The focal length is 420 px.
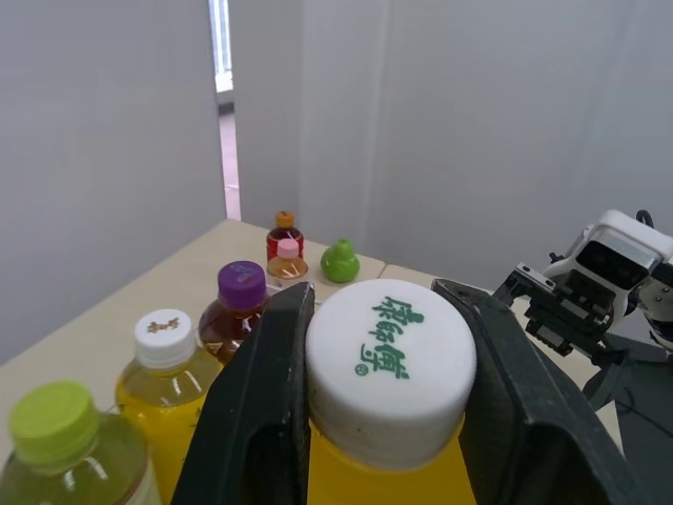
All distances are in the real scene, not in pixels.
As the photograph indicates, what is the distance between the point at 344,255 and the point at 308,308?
639 millimetres

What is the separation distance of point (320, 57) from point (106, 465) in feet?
2.902

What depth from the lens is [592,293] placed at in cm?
26.9

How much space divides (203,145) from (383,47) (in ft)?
1.740

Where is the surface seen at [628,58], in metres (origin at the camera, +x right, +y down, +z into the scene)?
(0.624, -0.419, 0.880)

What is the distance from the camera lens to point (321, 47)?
0.890 meters

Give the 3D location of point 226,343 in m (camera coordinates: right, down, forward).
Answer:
(-0.078, 0.063, 0.288)

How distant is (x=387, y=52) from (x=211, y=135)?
50.1 cm

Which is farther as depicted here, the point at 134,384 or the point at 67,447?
the point at 134,384

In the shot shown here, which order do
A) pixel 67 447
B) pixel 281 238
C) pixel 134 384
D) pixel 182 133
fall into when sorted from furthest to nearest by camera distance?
pixel 182 133 > pixel 281 238 > pixel 134 384 > pixel 67 447

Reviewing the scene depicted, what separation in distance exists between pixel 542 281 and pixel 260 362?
0.867 feet

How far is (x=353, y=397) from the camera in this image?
0.067 meters

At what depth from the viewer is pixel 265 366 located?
0.063 meters

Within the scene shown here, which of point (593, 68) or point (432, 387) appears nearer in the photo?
point (432, 387)

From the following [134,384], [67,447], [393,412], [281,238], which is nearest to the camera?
[393,412]

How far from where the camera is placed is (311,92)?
907mm

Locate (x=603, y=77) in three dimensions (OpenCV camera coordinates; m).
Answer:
(0.589, -0.390, 0.908)

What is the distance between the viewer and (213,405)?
0.197 ft

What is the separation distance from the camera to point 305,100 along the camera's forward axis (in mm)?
898

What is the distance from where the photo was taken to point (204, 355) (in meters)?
0.239

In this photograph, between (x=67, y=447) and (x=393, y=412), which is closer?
(x=393, y=412)

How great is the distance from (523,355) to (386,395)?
23mm

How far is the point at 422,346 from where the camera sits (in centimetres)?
7.4
